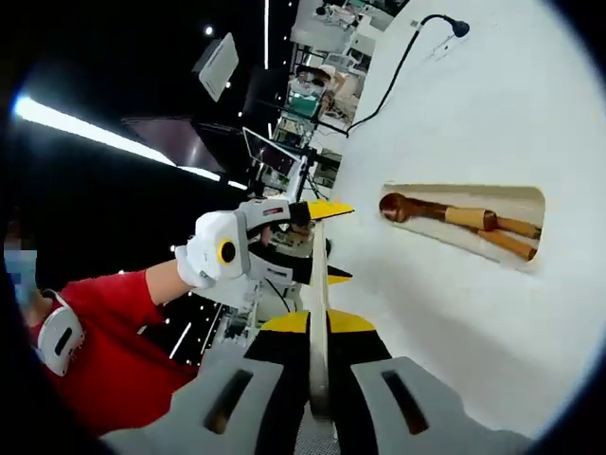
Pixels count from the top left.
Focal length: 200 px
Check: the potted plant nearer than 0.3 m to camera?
not in the image
Where in the image can you see the brown spoon?
416,208
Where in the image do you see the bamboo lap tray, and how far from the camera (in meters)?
not in frame
